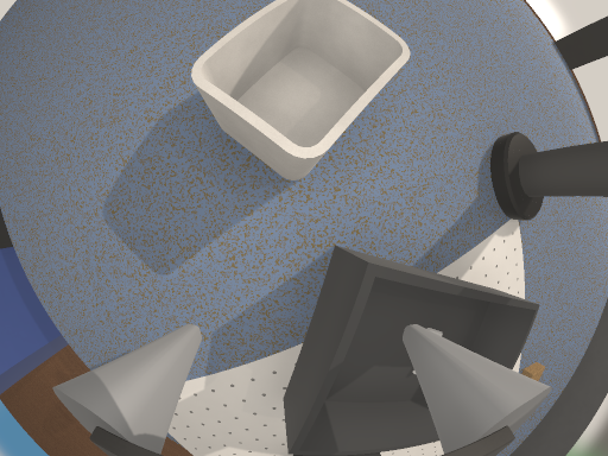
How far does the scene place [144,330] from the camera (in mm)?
143

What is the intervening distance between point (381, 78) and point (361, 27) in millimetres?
43

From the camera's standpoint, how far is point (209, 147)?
0.14 meters

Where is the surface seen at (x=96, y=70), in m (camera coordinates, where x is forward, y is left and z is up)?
(0.122, 0.188, 0.143)

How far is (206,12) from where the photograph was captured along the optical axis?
132mm

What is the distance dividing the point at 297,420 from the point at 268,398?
2.24 inches

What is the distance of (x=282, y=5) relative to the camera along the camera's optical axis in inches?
3.32

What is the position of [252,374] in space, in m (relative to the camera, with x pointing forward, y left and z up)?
(0.154, 0.039, -0.112)

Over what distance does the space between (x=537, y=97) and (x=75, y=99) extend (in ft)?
1.80

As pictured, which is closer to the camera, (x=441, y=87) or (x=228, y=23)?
(x=228, y=23)

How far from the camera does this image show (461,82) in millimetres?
163

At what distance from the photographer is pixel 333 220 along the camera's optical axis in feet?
0.51

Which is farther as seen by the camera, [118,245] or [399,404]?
[399,404]

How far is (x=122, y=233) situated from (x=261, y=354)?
0.442ft

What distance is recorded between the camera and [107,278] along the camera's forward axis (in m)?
0.14

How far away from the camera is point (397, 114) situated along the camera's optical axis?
0.16m

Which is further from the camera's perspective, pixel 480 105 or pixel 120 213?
pixel 480 105

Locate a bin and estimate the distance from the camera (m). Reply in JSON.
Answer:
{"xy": [378, 356], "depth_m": 0.162}
